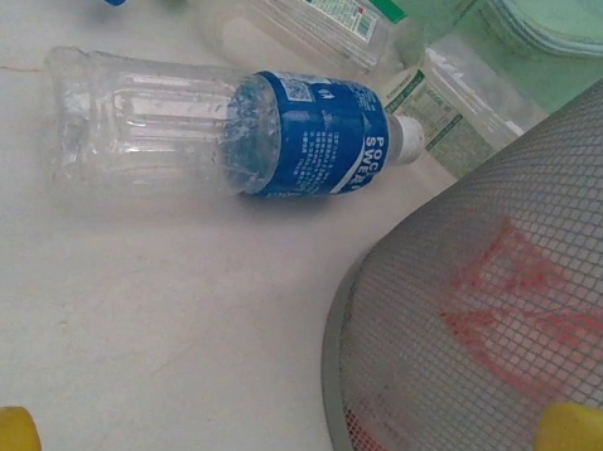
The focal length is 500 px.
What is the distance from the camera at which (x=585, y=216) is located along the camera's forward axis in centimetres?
16.0

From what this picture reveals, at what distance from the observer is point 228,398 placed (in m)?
0.23

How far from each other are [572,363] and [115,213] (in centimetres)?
19.8

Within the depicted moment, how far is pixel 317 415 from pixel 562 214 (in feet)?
0.49

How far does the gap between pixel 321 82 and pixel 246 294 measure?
11.3 cm

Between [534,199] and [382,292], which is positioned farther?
[382,292]

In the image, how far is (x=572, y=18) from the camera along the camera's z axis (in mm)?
358

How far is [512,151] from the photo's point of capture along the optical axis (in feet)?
0.67

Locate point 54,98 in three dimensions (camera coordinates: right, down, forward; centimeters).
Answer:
(-9.4, -4.8, 18.5)

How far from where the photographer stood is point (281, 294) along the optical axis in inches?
10.39

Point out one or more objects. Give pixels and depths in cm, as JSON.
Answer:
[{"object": "blue-labelled bottle", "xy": [300, 134], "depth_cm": 23.3}, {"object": "tabletop", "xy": [126, 362], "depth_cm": 21.2}, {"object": "mint-green pouch", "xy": [529, 1], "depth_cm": 33.8}]

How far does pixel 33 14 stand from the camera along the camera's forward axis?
0.840 feet

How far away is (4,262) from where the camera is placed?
0.668 feet

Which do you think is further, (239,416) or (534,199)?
(239,416)

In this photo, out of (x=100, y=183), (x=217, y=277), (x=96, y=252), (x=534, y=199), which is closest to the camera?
(x=534, y=199)

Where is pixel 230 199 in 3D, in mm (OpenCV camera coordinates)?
(-39, -14, 271)

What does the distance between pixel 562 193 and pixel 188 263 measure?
16.4 centimetres

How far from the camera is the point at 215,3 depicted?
279 mm
